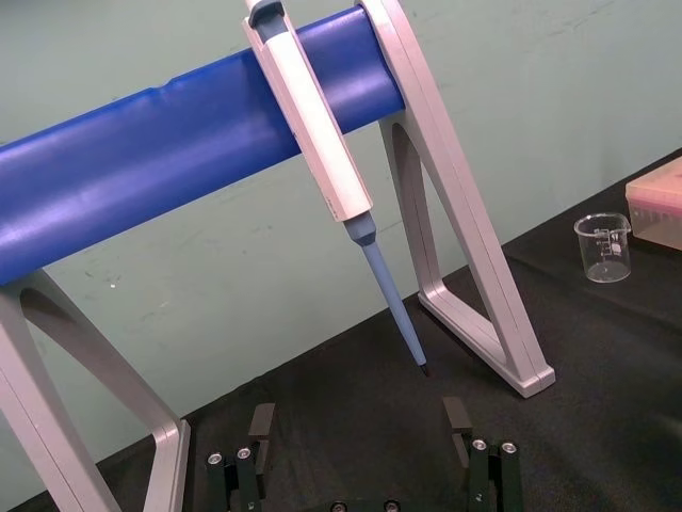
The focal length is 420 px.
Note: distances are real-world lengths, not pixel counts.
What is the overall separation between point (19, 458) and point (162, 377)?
249 millimetres

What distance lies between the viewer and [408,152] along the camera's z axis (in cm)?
29.7

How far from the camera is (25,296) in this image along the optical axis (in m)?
0.269

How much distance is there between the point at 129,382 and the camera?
33.6cm

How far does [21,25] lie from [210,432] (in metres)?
0.526

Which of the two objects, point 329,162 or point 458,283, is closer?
point 329,162

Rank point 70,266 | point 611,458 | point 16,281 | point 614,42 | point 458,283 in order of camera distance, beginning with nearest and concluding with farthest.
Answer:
point 611,458
point 16,281
point 458,283
point 70,266
point 614,42

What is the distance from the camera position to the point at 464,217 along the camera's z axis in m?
0.251

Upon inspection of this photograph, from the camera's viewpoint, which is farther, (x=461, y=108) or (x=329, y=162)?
(x=461, y=108)

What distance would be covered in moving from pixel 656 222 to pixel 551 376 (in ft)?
0.536

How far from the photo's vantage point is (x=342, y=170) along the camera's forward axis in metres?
0.216

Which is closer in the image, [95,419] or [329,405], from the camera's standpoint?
[329,405]

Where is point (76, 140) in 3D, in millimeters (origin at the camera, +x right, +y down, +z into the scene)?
(-151, -65, 235)

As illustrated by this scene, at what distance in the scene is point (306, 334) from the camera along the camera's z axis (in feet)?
2.333

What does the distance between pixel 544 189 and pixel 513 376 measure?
60.9 cm

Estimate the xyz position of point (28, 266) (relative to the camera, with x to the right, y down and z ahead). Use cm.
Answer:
(-18.2, 0.6, 24.1)

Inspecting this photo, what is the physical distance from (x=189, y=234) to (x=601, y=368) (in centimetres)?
53.7

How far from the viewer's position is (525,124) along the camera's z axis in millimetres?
729

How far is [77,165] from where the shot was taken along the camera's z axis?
0.237m

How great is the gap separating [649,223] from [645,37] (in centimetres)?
62.4

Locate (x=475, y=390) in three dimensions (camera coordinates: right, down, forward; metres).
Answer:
(0.089, 0.092, 0.287)

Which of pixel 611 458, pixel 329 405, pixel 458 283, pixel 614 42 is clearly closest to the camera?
pixel 611 458

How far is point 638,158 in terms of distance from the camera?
0.832 metres
